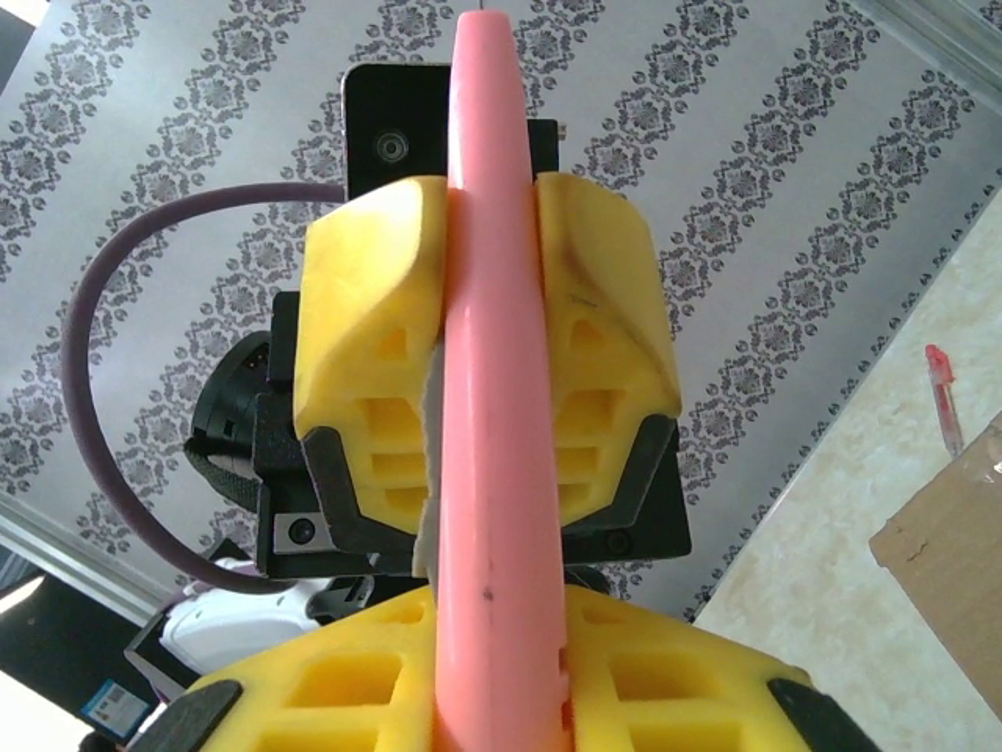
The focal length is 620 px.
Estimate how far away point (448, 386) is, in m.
0.070
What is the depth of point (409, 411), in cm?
8.7
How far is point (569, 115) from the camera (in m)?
0.682
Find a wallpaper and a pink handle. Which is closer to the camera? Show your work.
Wallpaper: pixel (805, 168), depth ~ 69.1 cm
Pink handle: pixel (503, 630), depth ~ 5.8 cm
Compare the depths: 5.8 < 69.1
Answer: pink handle
